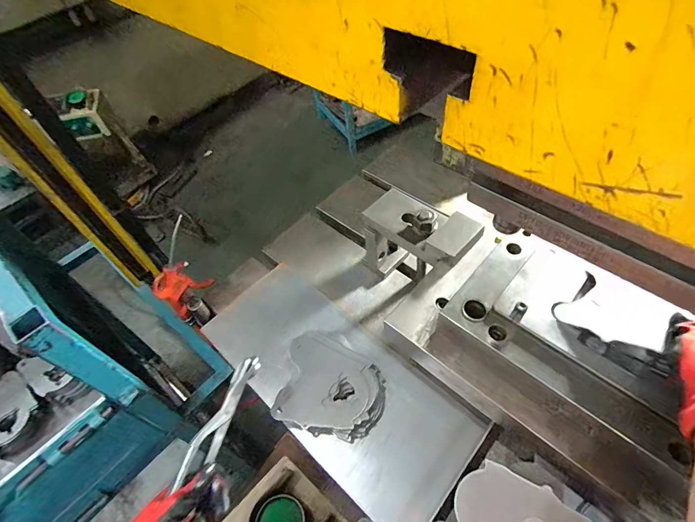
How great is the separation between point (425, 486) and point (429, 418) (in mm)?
90

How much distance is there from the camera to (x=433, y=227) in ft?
1.91

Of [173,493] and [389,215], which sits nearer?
[173,493]

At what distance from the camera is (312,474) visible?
126.1cm

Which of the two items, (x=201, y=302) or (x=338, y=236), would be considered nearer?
(x=201, y=302)

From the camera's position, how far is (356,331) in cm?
66.1

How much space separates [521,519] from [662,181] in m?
0.45

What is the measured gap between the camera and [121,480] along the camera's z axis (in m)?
0.73

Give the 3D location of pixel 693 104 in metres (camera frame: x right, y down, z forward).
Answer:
(0.089, -0.040, 0.096)

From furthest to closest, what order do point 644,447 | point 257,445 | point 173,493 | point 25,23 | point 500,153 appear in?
point 257,445
point 25,23
point 173,493
point 644,447
point 500,153

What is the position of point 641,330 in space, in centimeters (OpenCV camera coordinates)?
(31.1, 7.4, 39.6)

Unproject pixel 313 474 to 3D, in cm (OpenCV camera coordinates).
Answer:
(-11.4, 71.0, 126.0)

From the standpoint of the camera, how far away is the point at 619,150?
0.12 metres

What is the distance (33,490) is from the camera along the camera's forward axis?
1.931 feet

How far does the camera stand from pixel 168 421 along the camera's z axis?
29.71 inches

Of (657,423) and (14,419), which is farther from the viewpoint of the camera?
(14,419)

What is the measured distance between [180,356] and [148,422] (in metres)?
1.09

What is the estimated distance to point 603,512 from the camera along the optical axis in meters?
0.43

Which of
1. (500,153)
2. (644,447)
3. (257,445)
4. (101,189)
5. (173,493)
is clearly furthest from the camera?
(257,445)

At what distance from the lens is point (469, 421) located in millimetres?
550

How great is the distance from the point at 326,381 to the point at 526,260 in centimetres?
33.4

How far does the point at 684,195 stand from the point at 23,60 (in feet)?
2.43

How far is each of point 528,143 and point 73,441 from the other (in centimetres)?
75.0
